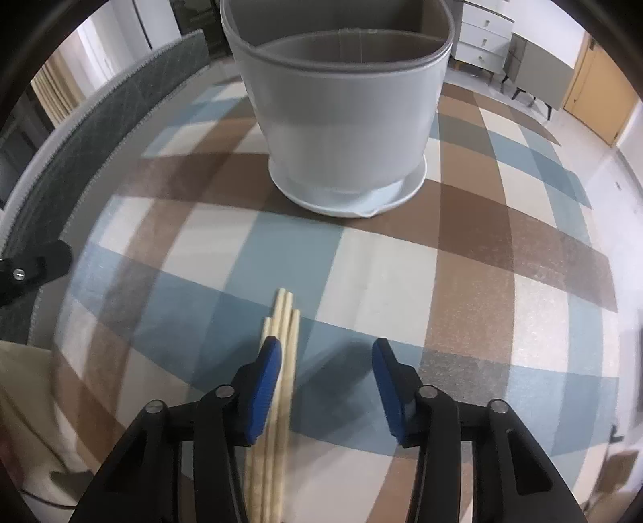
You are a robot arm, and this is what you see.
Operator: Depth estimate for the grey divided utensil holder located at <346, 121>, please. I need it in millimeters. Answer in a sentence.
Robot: The camera sees the grey divided utensil holder located at <346, 121> at a depth of 88 millimeters.
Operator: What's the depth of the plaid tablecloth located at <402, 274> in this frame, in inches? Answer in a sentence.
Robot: The z-distance from the camera to the plaid tablecloth located at <402, 274> is 5.7 inches.
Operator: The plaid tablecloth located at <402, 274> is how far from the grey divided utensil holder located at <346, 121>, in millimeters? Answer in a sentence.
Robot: Taking depth into account, the grey divided utensil holder located at <346, 121> and the plaid tablecloth located at <402, 274> are 92 millimeters apart.
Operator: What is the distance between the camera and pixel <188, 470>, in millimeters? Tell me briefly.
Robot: The camera is separated from pixel <188, 470> by 102 millimeters.
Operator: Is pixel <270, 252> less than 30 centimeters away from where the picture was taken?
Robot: yes
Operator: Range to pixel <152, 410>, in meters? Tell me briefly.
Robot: The distance between the lens and pixel <152, 410> is 0.061 meters.
